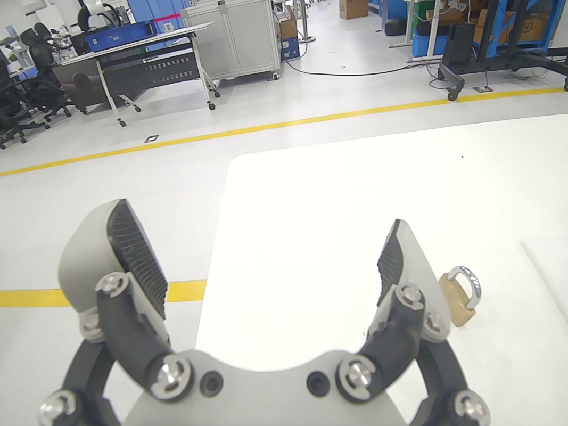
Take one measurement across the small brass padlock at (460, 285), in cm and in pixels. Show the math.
Physical span ≈ 5.0 cm
Endpoints: (454, 267), (471, 317)
Span in the image = √((471 - 454)² + (317 - 267)²) = 53 px
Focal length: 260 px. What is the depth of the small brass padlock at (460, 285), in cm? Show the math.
Distance from the camera = focal length × physical span / span in the image = 260 × 5.0 / 53 = 24.5 cm
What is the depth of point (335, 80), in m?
2.616
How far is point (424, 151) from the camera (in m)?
0.440
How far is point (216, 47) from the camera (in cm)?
278.5
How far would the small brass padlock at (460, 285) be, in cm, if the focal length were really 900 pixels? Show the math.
Distance from the camera = focal length × physical span / span in the image = 900 × 5.0 / 53 = 84.9 cm
